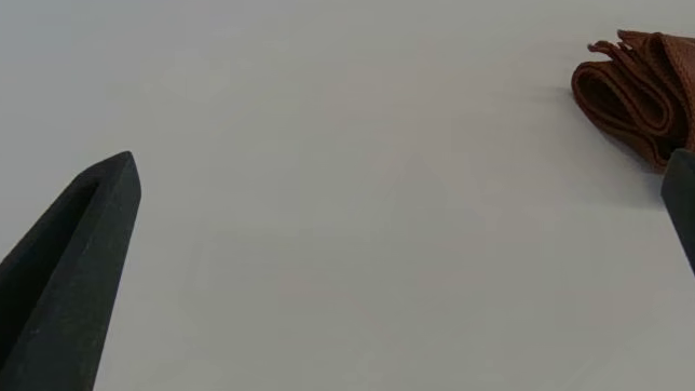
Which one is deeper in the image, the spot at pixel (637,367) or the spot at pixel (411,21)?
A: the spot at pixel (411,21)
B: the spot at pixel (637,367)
A
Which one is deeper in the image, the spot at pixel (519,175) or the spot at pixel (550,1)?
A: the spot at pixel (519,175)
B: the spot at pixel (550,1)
B
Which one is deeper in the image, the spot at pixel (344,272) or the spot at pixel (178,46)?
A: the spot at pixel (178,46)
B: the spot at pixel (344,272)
A
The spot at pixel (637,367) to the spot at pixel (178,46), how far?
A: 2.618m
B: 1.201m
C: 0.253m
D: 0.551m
C
